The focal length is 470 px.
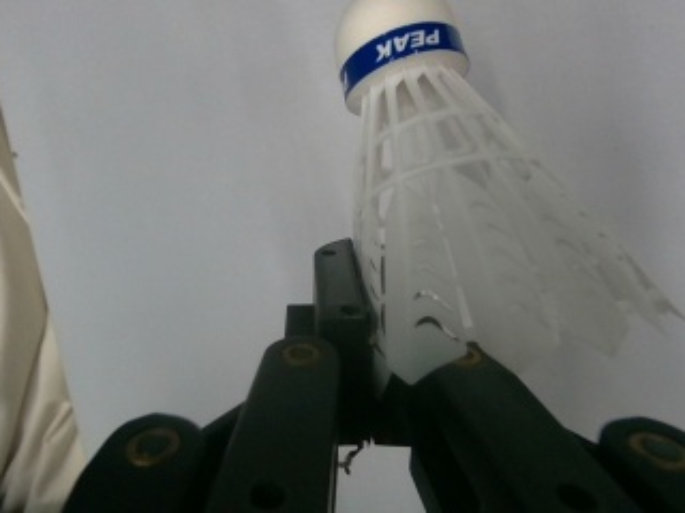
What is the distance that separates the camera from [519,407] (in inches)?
2.50

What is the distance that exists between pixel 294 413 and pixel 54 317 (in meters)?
0.18

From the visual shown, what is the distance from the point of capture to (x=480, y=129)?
68mm

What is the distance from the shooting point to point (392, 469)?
18.4 centimetres

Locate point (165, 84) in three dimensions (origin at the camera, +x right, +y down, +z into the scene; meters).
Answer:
(-0.074, -0.072, 0.188)

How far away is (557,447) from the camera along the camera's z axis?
5.6 cm

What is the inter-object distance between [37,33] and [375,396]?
0.22 metres

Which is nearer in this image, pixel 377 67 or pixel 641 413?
pixel 377 67

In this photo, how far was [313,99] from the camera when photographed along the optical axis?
18.1 centimetres

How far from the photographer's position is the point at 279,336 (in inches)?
7.37

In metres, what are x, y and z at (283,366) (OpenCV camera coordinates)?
(-0.009, 0.017, 0.070)

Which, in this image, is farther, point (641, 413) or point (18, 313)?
point (18, 313)

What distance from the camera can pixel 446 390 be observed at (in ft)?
0.22

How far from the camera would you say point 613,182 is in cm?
17.2

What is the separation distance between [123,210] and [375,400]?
15.8cm

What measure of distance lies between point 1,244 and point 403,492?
0.717 feet

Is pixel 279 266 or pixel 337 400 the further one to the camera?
pixel 279 266
